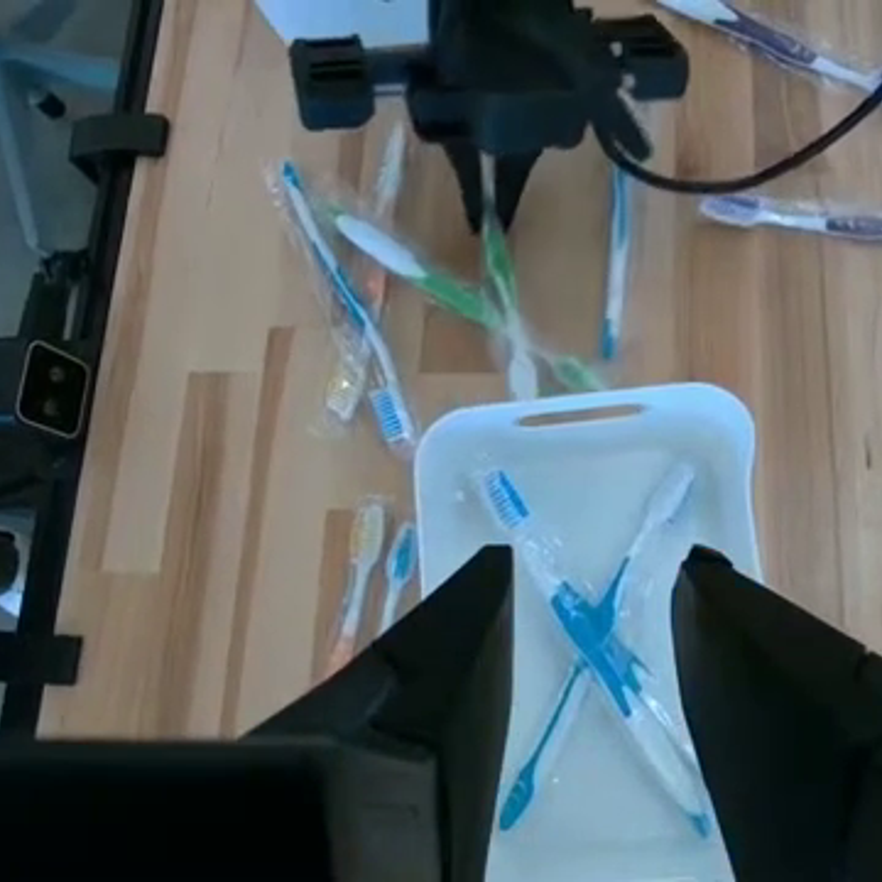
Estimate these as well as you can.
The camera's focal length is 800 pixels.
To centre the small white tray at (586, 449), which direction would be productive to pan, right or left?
Right.
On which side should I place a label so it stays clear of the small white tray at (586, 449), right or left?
Left.
